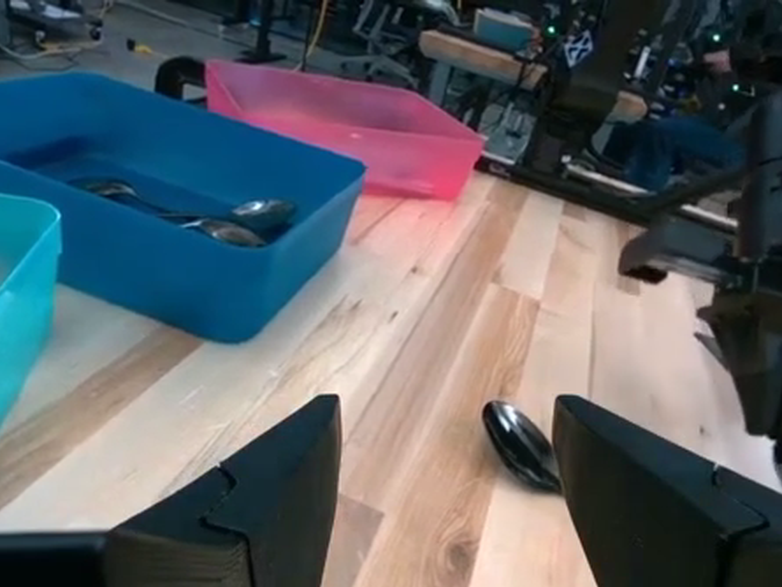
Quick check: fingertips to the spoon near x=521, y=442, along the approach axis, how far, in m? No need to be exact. 0.15m.
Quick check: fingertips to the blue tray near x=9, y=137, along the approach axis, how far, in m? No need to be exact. 0.32m.
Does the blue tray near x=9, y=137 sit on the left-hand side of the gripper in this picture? Yes.
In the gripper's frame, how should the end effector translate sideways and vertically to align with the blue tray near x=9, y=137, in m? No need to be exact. Left by 0.29m, up by 0.04m.
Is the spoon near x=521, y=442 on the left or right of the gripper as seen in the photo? Right.
